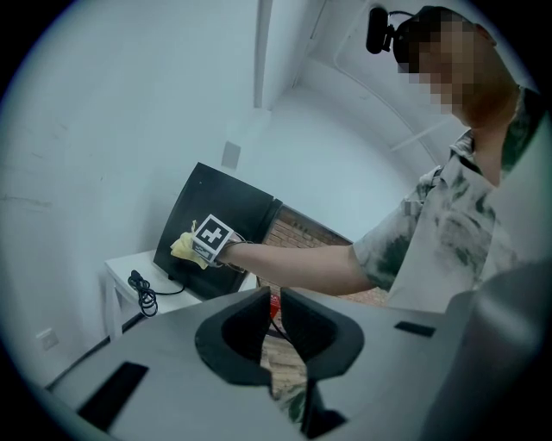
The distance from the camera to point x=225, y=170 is 112 centimetres.
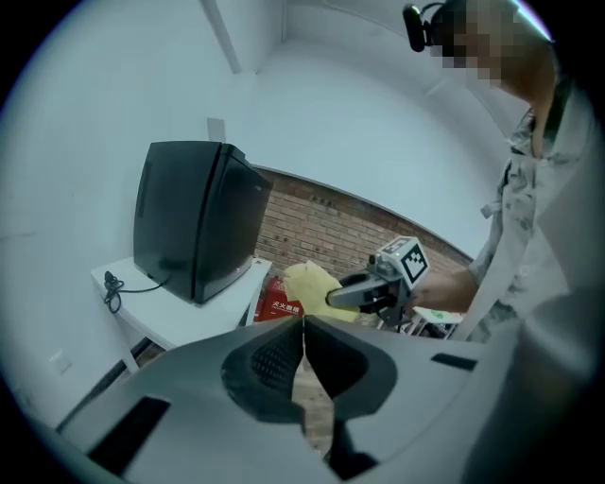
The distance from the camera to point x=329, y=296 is 22 centimetres.
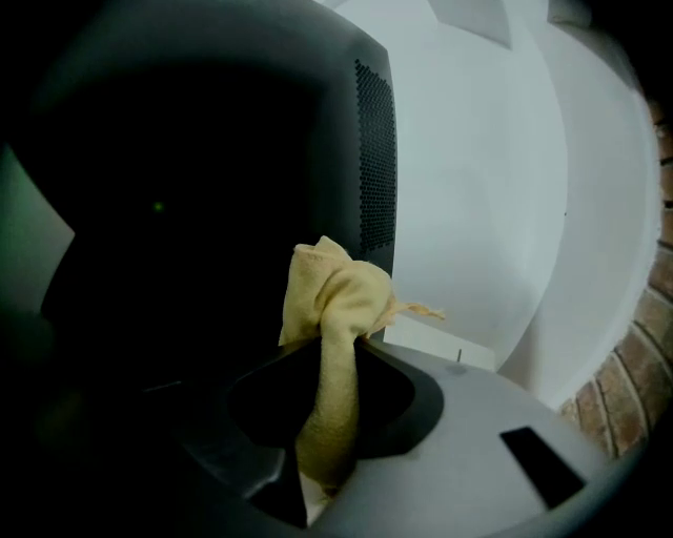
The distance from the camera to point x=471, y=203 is 28 centimetres.
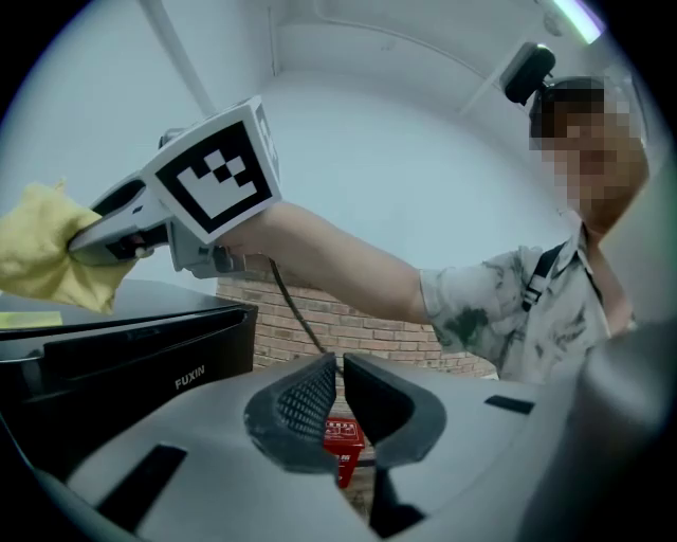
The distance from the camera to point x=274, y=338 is 77 centimetres.
